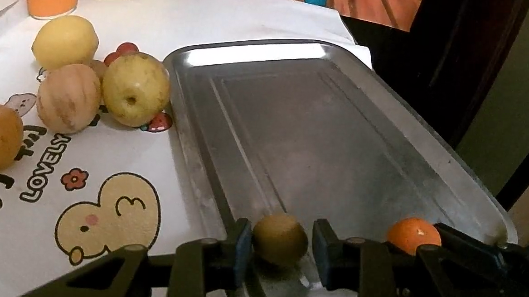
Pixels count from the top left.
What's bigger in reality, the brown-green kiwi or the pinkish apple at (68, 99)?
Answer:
The pinkish apple.
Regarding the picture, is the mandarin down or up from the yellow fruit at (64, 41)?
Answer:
Down.
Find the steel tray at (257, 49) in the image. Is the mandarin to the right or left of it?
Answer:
Right.
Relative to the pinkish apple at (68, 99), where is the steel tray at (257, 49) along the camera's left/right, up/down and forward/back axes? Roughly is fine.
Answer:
11 centimeters to the right, 7 centimeters up and 16 centimeters forward.
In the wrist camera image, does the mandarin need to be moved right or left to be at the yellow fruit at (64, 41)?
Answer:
Left.
